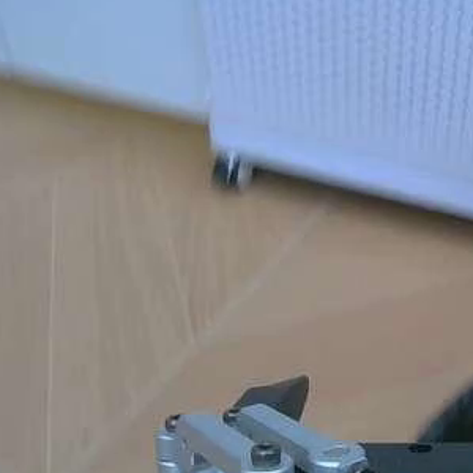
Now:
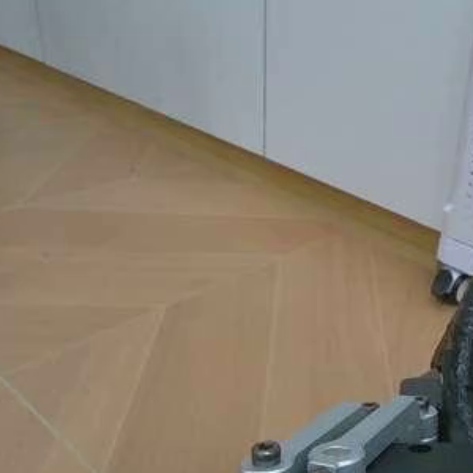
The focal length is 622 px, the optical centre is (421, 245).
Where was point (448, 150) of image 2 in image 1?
[196, 42]
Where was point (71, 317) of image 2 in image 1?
out of view
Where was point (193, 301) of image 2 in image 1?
out of view
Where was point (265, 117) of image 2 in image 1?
[2, 31]
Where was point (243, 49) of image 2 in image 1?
out of view
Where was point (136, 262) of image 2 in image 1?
out of view
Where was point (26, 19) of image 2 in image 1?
out of view
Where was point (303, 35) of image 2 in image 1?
out of view
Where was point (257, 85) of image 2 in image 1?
out of view
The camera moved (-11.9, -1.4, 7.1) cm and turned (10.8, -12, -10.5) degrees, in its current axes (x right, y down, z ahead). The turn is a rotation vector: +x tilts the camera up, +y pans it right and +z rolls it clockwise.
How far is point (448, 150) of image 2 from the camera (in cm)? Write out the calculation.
In image 1: (196, 42)
Lens distortion: small
Without the rotation = (196, 42) rotated by (-10.8, 12, 10.5) degrees = (367, 149)
Parallax in x = 367 - 448 = -81 px
Pixels from centre = 367 - 421 = -54 px
Depth = (focal length * move right - pixels from centre * move ahead) / parallax = (622 * (-11.9) - (-54) * 7.1) / (-81) = (-7401.8 - (-383.4)) / (-81) = -7018.4 / (-81) = 86.6 cm
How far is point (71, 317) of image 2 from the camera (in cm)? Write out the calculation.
In image 1: out of view, so can't triangulate
Depth by eye ≈ 75.4 cm
